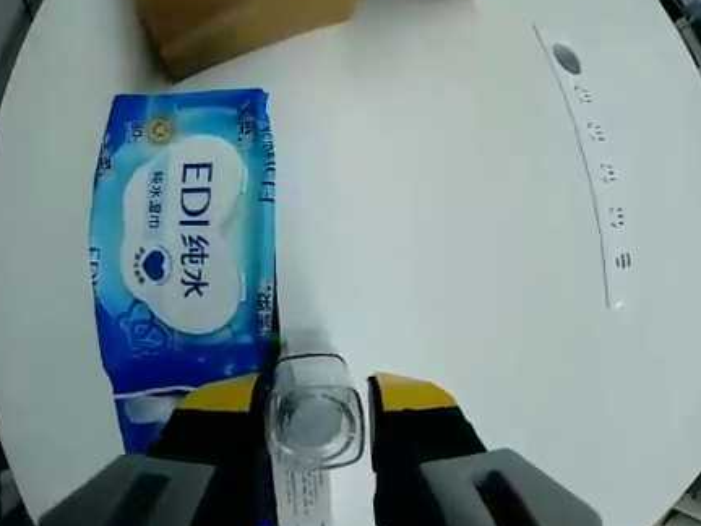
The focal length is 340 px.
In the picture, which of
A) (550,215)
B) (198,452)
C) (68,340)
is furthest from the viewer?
(550,215)

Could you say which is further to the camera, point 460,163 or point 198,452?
point 460,163

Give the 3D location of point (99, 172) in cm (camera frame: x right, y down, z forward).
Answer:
(-15.6, -5.3, 16.6)

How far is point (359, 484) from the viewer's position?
20.3cm

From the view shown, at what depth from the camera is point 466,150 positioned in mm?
232

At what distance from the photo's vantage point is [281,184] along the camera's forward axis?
8.33 inches

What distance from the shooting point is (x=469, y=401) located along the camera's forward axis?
21.8cm

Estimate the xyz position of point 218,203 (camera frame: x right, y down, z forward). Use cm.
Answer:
(-7.0, -3.1, 17.1)

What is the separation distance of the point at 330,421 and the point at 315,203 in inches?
5.77

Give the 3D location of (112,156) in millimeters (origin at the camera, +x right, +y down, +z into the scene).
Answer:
(-145, -63, 166)

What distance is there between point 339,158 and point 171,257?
12.3 cm

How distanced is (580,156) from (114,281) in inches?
14.58

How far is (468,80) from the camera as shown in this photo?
23.8 cm

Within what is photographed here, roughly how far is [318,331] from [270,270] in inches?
2.20

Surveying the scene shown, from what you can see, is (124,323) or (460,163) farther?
(460,163)

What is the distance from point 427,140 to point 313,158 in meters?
0.082

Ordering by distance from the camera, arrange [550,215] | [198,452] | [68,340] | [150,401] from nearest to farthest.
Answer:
[198,452] < [150,401] < [68,340] < [550,215]

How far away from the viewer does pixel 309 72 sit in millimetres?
220

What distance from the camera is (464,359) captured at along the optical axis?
21.9 cm

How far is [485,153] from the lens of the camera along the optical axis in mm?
234

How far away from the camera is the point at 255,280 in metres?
0.173

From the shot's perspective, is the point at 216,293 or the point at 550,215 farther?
the point at 550,215

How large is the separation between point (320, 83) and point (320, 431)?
0.720 feet
